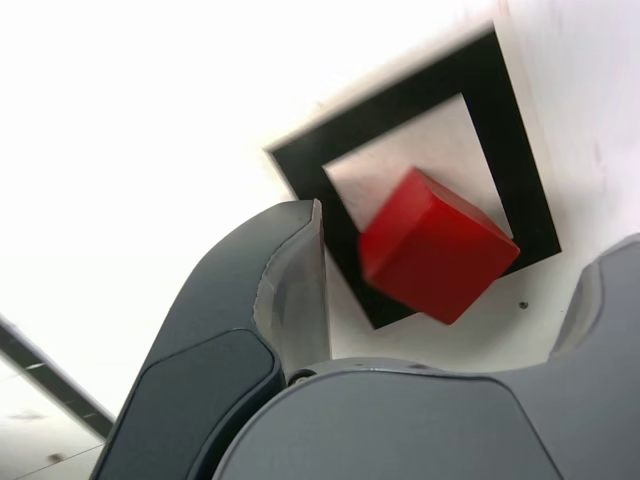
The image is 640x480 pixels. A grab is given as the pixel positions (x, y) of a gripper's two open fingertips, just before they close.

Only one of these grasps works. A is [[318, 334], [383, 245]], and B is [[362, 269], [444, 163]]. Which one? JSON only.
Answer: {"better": "B", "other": "finger_hits_object"}

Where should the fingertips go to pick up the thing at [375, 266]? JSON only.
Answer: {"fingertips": [[367, 296], [494, 162]]}

